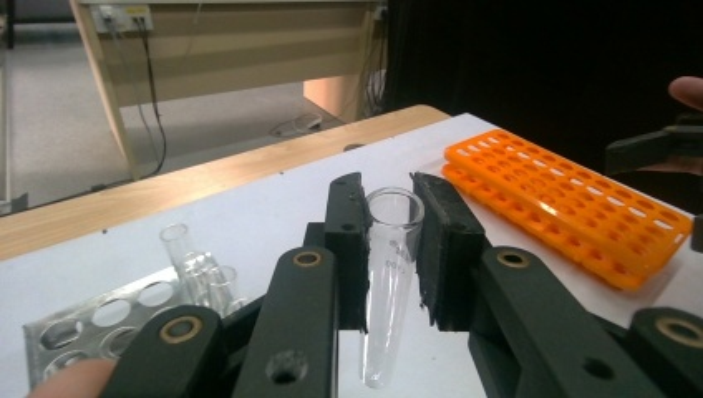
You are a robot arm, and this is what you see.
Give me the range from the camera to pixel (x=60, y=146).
about 1.71 m
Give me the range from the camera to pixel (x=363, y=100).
about 1.95 m
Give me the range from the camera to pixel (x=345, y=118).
about 2.08 m
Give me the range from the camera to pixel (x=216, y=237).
about 0.36 m
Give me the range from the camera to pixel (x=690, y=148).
about 0.24 m
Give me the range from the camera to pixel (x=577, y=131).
about 1.09 m
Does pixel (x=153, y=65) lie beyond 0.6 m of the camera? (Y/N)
Y
